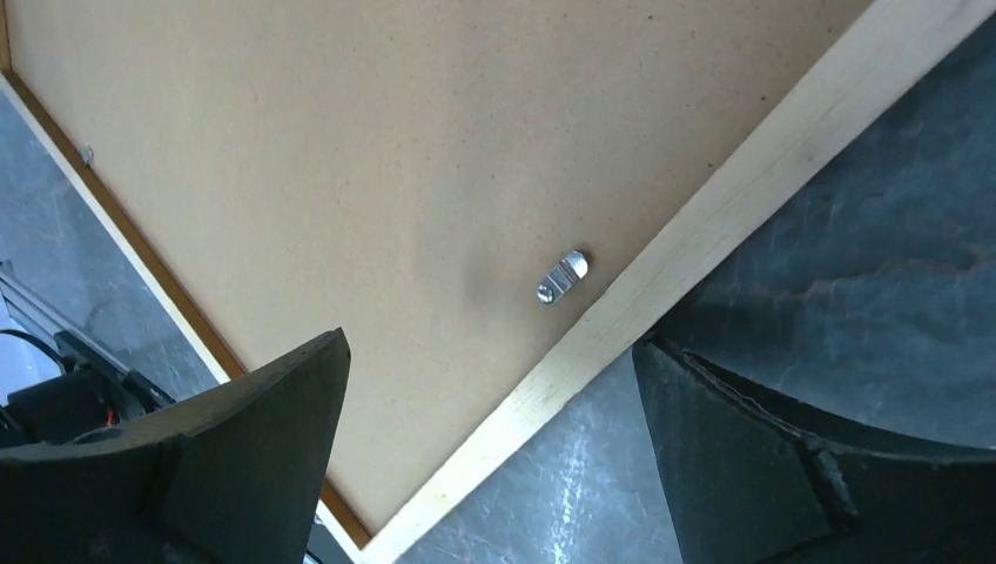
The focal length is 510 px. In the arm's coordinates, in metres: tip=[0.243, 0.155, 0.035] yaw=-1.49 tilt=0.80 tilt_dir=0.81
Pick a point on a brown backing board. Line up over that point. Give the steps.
Brown backing board: pixel (368, 153)
Spot straight below the gripper: (535, 313)
Offset right in the image ~ -0.073 m
Offset up in the image ~ 0.049 m
Image right, in the arm's axes = (cos(yaw), sin(yaw)) = (cos(-1.49), sin(-1.49)) = (0.081, -0.997)
Image up, in the arm's axes = (-sin(yaw), cos(yaw)) = (0.997, 0.081)
Move = offset right * image right + offset up * image up = -0.073 * (0.081, -0.997) + 0.049 * (0.997, 0.081) = (0.043, 0.077) m
Goal = tip + move = (0.243, 0.155) + (0.043, 0.077) = (0.286, 0.232) m
Distance to move = sqrt(0.043**2 + 0.077**2) = 0.088 m
Lined up before the move (within 0.02 m)? 0.088 >= 0.02, so no
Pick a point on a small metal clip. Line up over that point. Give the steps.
Small metal clip: pixel (569, 270)
Spot straight below the gripper: (535, 313)
Offset right in the image ~ 0.012 m
Offset up in the image ~ 0.018 m
Image right, in the arm's axes = (cos(yaw), sin(yaw)) = (cos(-1.49), sin(-1.49)) = (0.081, -0.997)
Image up, in the arm's axes = (-sin(yaw), cos(yaw)) = (0.997, 0.081)
Move = offset right * image right + offset up * image up = 0.012 * (0.081, -0.997) + 0.018 * (0.997, 0.081) = (0.019, -0.011) m
Goal = tip + move = (0.243, 0.155) + (0.019, -0.011) = (0.262, 0.144) m
Distance to move = sqrt(0.019**2 + (-0.011)**2) = 0.022 m
Lined up before the move (within 0.02 m)? 0.022 >= 0.02, so no
